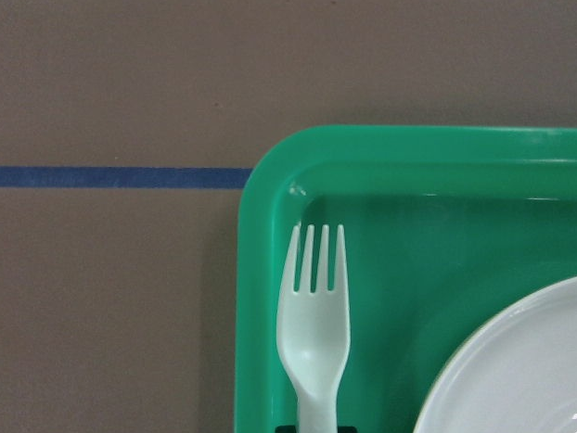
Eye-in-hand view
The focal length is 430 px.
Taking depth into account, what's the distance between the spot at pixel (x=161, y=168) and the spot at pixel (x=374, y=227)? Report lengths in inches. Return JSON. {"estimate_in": 4.0}
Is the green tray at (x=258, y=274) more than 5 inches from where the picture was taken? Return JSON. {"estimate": true}
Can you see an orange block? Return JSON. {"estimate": false}
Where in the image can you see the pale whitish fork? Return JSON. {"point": [313, 312]}
